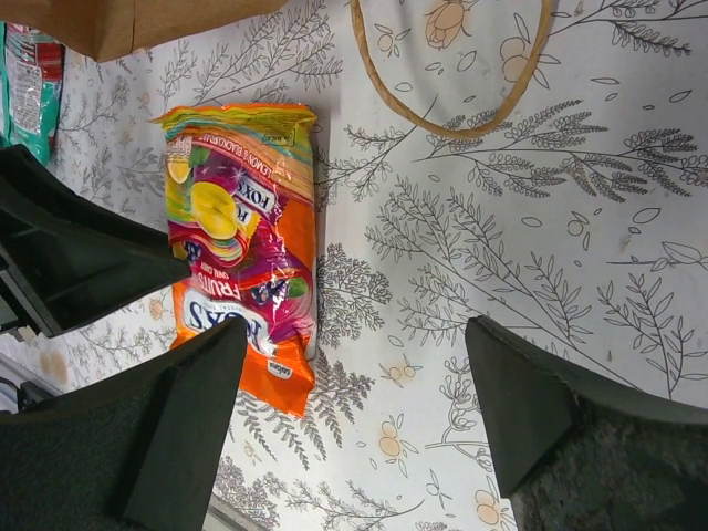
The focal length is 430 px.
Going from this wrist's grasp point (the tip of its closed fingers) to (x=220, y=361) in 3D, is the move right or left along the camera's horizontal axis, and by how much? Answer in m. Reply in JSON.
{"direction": "left", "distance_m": 0.038}

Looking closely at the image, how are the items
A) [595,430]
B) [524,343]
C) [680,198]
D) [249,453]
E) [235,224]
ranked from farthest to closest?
[249,453]
[235,224]
[680,198]
[524,343]
[595,430]

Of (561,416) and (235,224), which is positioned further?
(235,224)

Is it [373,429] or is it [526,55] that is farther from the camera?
[373,429]

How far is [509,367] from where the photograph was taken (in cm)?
10.7

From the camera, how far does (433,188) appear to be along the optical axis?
199mm

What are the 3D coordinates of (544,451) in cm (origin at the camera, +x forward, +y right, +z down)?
(8.7, 3.8, 3.7)

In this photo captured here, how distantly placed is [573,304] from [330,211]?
0.127 metres

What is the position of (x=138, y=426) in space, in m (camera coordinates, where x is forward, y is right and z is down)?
(0.077, -0.039, 0.028)

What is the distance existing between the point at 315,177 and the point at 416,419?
0.139 metres

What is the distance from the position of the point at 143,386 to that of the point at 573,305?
157 millimetres

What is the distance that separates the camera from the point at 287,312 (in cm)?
23.3

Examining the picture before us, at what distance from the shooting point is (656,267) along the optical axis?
15.5 cm

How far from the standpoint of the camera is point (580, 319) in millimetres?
172

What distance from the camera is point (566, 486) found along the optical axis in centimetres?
7.8

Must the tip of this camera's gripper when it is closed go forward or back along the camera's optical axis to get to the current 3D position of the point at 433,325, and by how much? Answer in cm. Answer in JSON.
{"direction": "forward", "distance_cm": 6.1}

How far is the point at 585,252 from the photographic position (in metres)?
0.168

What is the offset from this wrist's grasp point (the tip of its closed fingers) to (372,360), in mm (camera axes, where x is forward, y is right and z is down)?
(85, 8, 30)

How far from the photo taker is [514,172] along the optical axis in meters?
0.178

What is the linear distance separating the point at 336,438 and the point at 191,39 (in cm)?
26.8

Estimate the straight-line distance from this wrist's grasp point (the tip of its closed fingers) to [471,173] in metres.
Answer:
0.088

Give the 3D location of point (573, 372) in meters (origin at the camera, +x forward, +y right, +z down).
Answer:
(0.092, 0.046, 0.022)

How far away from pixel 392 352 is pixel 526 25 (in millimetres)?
158

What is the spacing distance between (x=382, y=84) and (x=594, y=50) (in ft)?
0.292

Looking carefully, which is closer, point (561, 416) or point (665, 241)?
point (561, 416)

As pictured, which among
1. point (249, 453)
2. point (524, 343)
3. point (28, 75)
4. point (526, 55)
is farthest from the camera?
point (28, 75)

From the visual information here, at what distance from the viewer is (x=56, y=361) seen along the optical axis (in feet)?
1.606
